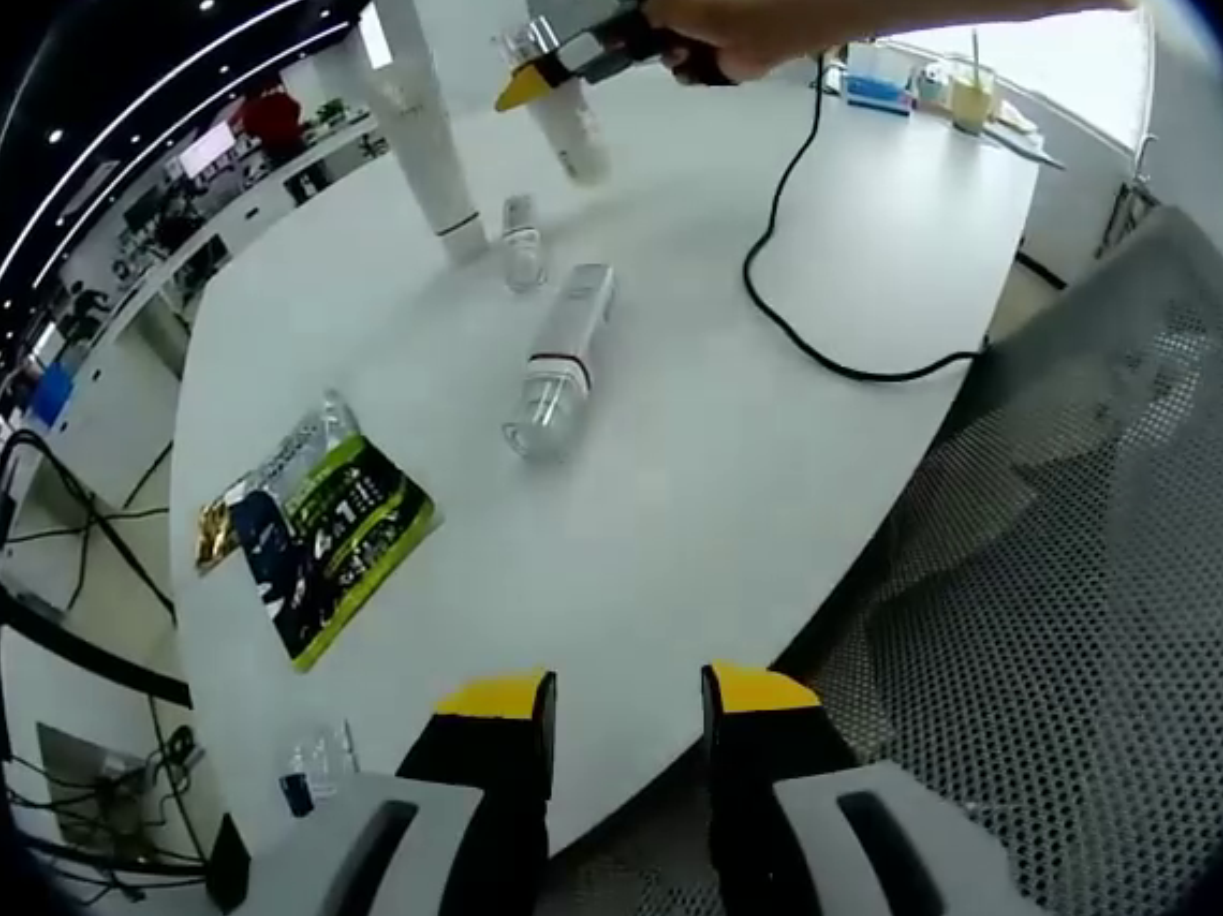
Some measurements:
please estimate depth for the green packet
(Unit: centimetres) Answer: 20.5 centimeters
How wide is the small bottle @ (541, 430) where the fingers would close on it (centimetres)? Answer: 3.0 centimeters
